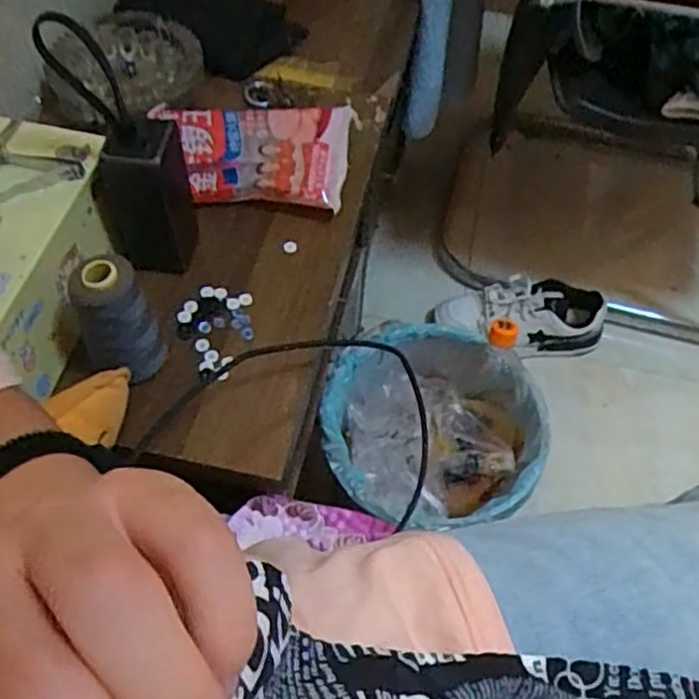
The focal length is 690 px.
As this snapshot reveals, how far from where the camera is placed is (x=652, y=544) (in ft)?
1.357

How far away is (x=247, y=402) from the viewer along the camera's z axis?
1.890ft

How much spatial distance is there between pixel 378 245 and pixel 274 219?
0.668 m

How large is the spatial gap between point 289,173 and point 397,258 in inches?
24.71

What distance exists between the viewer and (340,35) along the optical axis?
29.25 inches

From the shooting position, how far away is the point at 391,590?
1.184 feet

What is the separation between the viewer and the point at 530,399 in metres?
0.799

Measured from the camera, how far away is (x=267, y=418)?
58.9 centimetres

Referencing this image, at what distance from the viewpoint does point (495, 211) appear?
1497mm

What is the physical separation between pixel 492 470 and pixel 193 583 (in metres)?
0.685

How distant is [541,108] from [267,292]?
2.972ft

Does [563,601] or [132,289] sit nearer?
[563,601]

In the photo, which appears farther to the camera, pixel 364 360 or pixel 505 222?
pixel 505 222

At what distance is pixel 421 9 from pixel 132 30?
339mm

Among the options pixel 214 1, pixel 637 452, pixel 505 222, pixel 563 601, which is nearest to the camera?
pixel 563 601

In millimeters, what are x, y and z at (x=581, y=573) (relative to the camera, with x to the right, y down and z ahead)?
(131, 126, 390)

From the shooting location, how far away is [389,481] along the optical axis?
0.796 m

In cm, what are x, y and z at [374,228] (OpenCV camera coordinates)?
(4.8, -22.8, 130.9)

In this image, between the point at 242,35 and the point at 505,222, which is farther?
the point at 505,222

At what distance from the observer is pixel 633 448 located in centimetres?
112.1

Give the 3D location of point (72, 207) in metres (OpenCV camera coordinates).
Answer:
(-0.203, -0.104, 0.507)

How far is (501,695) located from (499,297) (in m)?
0.839

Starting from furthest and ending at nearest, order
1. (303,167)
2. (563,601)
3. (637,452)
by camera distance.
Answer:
(637,452) → (303,167) → (563,601)
